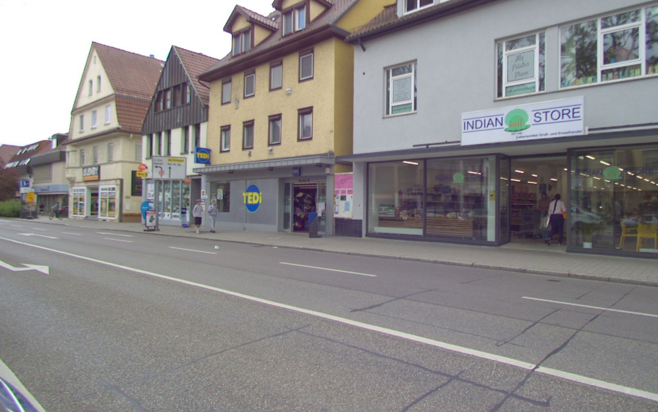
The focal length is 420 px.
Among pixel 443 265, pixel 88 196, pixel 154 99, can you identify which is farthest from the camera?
pixel 88 196

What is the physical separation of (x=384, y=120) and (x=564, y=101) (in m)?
6.79

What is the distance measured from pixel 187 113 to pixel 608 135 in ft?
77.2

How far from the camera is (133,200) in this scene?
35.0 m

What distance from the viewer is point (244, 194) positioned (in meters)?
22.8

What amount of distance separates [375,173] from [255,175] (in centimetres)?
725

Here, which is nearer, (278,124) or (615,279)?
(615,279)

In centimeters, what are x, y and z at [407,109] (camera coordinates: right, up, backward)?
(298, 356, -1575)

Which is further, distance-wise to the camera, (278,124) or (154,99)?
(154,99)

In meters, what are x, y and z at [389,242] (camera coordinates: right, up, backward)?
(2.22, -1.31, -15.36)

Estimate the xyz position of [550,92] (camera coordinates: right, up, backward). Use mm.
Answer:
(6550, 3254, -12041)

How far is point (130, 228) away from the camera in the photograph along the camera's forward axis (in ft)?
96.5

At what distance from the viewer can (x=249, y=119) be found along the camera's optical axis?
74.6ft

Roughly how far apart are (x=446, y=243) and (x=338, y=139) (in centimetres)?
677

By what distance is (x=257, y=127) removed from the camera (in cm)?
2213

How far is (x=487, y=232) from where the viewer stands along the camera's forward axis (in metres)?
13.7

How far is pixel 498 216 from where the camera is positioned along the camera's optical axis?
13.4 metres

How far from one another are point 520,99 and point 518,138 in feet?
5.49

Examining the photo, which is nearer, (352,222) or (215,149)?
(352,222)

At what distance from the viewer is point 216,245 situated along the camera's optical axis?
53.4ft

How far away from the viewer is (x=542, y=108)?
11.4 metres

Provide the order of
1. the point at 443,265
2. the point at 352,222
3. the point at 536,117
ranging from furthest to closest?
the point at 352,222
the point at 536,117
the point at 443,265

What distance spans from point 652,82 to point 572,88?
1.87 meters
